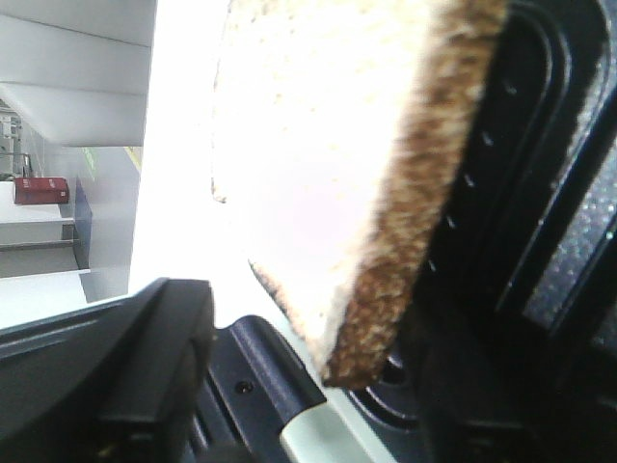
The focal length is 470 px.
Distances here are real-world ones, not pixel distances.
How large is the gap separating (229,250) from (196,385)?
0.265 metres

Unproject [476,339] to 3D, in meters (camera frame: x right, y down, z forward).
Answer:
(0.033, 0.026, 0.094)

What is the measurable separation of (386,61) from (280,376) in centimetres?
11.9

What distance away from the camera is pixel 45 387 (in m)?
0.069

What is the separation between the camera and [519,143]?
10.7 centimetres

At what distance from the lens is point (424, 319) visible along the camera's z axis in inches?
4.00

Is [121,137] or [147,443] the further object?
[121,137]

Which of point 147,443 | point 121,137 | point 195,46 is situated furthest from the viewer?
point 121,137

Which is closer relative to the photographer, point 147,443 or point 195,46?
point 147,443

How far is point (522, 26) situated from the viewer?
10.4cm

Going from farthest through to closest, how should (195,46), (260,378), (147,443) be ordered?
(195,46), (260,378), (147,443)

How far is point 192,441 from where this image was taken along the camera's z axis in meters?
0.160

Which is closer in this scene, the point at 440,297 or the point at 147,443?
the point at 147,443

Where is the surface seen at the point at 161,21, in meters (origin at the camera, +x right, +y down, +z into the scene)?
(-0.149, -0.189, 0.479)

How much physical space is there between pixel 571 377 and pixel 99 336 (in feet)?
0.311

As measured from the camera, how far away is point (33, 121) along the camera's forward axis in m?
1.040

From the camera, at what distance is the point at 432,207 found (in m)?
0.094

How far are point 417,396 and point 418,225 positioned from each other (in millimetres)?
37

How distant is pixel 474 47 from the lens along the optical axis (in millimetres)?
82

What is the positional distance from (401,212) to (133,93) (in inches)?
47.27

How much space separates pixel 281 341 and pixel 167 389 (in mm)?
107

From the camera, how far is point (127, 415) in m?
0.074

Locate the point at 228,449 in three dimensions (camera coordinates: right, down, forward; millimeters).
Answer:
(-12, 35, 70)
